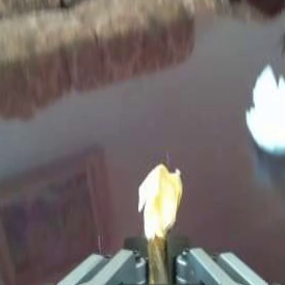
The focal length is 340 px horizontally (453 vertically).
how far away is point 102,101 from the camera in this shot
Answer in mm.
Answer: 510 millimetres, roughly.
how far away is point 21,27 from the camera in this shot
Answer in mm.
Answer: 1224 millimetres, roughly.
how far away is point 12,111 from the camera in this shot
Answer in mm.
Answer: 521 millimetres, roughly.
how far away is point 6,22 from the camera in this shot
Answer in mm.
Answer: 1436 millimetres, roughly.
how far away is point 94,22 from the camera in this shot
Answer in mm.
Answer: 1225 millimetres, roughly.
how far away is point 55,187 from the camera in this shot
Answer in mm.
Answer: 338 millimetres, roughly.
